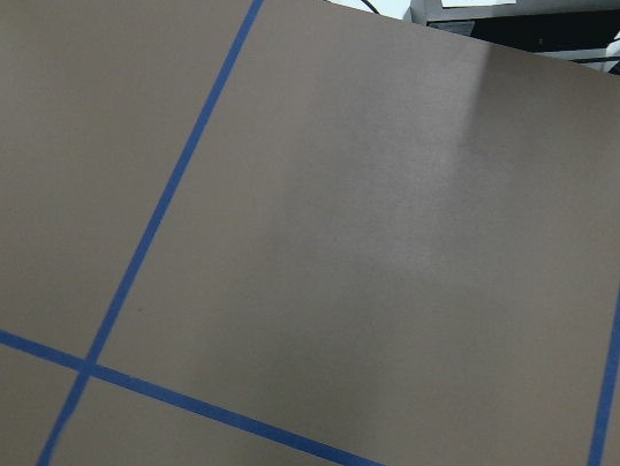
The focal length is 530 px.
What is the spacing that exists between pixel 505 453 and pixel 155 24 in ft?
1.641

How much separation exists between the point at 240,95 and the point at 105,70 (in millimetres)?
135

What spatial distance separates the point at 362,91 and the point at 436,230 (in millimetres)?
150

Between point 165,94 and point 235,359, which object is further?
point 165,94

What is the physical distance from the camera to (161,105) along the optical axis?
50.5cm

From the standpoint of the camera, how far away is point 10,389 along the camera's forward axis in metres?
0.433

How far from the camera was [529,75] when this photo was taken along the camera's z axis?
1.635 ft

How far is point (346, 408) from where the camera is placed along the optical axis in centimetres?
41.8

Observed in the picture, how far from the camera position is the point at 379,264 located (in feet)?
1.480

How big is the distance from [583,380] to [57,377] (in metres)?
0.422

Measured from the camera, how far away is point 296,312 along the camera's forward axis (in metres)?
0.442

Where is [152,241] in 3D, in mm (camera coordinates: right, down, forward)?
(-137, 8, 465)

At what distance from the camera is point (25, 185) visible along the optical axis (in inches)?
19.14

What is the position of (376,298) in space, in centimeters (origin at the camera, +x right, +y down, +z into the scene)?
(5.5, 5.4, 44.3)

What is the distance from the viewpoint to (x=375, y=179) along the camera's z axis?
474 mm

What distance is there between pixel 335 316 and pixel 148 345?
0.511 ft

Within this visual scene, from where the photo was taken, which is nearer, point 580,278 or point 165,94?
point 580,278

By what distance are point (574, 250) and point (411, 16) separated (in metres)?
0.349

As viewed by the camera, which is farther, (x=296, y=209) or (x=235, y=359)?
(x=296, y=209)

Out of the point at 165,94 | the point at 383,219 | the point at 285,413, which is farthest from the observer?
the point at 165,94

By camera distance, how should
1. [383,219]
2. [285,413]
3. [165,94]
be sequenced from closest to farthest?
[285,413] → [383,219] → [165,94]

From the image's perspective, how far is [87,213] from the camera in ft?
1.560

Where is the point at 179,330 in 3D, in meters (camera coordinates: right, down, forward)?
(-0.108, 0.080, 0.441)
